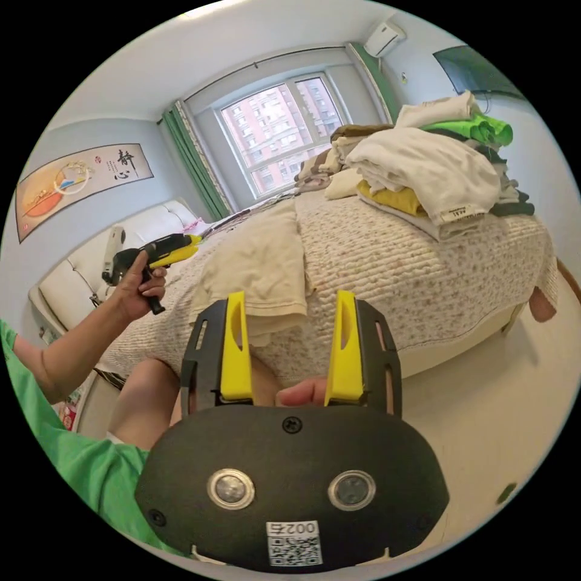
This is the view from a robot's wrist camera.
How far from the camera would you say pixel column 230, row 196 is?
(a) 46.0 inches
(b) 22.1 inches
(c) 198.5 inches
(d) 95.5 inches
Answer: (d) 95.5 inches
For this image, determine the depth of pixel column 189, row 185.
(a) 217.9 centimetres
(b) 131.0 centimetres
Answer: (a) 217.9 centimetres
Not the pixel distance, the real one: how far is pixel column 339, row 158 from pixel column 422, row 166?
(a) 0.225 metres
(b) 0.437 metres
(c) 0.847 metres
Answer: (c) 0.847 metres
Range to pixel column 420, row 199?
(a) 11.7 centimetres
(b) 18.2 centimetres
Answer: (b) 18.2 centimetres
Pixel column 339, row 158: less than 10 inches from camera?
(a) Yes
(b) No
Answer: (b) No
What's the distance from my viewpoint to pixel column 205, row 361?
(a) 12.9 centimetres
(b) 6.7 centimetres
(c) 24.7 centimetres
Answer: (b) 6.7 centimetres
